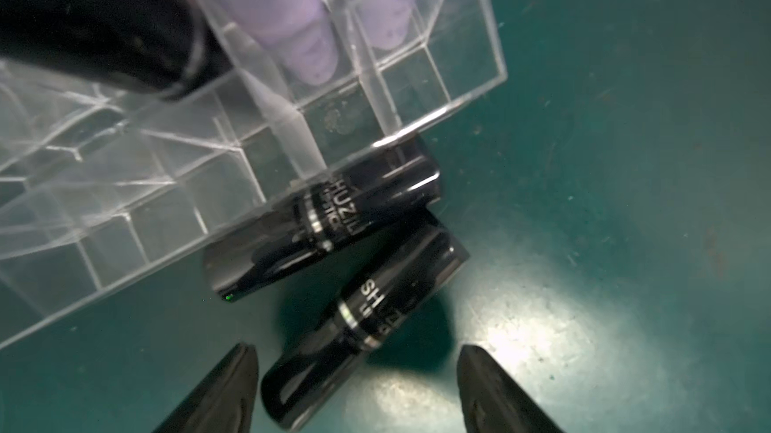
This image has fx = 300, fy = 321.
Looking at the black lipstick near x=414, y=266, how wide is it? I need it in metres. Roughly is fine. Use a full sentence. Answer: The breadth of the black lipstick near x=414, y=266 is about 0.02 m.
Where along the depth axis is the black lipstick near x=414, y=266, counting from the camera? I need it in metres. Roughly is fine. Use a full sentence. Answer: In camera coordinates, the black lipstick near x=414, y=266 has a depth of 0.09 m.
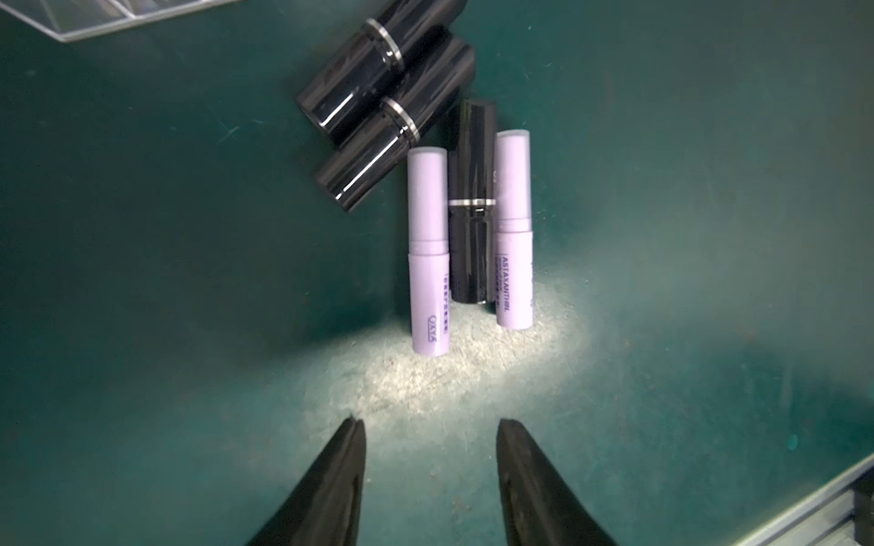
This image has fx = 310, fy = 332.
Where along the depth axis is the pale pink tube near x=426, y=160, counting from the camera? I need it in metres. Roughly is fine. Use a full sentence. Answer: In camera coordinates, the pale pink tube near x=426, y=160 has a depth of 0.12 m.
